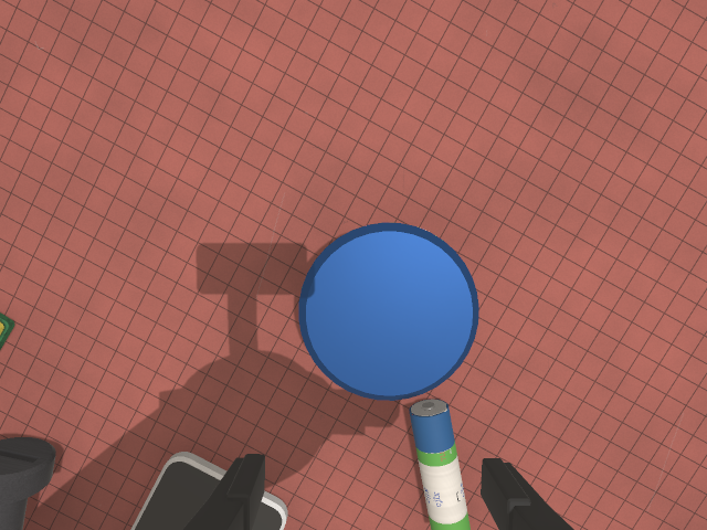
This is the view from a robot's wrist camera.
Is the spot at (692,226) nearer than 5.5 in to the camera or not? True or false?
False.
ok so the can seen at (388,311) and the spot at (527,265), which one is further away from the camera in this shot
The spot at (527,265), by depth.
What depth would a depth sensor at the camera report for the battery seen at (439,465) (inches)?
8.3 in.
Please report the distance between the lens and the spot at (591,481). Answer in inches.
Somewhere near 9.1 in.
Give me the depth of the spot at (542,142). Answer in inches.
Estimated at 8.5 in.
